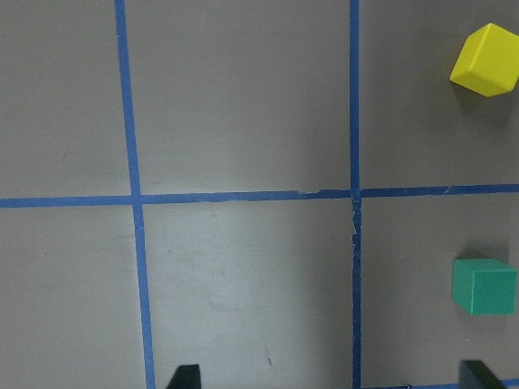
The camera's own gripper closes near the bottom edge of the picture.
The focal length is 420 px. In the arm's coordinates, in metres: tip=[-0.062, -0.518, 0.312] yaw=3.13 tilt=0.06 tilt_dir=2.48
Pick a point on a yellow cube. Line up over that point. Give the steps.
Yellow cube: pixel (490, 63)
Where the gripper would land: (290, 230)
Gap right in the picture ≈ 0.193 m
Gap up in the picture ≈ 0.171 m
Picture right, in the arm's axes = (cos(yaw), sin(yaw)) = (cos(3.13), sin(3.13)) = (-1.000, 0.012)
Picture up, in the arm's axes = (-sin(yaw), cos(yaw)) = (-0.012, -1.000)
Move = gap right · picture right + gap up · picture up = 0.193 · (-1.000, 0.012) + 0.171 · (-0.012, -1.000) = (-0.195, -0.169) m
Target = tip + move = (-0.062, -0.518) + (-0.195, -0.169) = (-0.257, -0.687) m
Distance to move = √((-0.195)² + (-0.169)²) = 0.258 m
Lined up already (within 0.02 m)? 0.258 ≥ 0.02, so no
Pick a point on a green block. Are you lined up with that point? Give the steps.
Green block: pixel (484, 282)
Where the gripper would land: (290, 230)
Gap right in the picture ≈ 0.202 m
Gap up in the picture ≈ -0.051 m
Picture right, in the arm's axes = (cos(yaw), sin(yaw)) = (cos(3.13), sin(3.13)) = (-1.000, 0.012)
Picture up, in the arm's axes = (-sin(yaw), cos(yaw)) = (-0.012, -1.000)
Move = gap right · picture right + gap up · picture up = 0.202 · (-1.000, 0.012) + (-0.051) · (-0.012, -1.000) = (-0.201, 0.053) m
Target = tip + move = (-0.062, -0.518) + (-0.201, 0.053) = (-0.263, -0.465) m
Distance to move = √((-0.201)² + 0.053²) = 0.208 m
Lined up (within 0.02 m)? 0.208 ≥ 0.02, so no
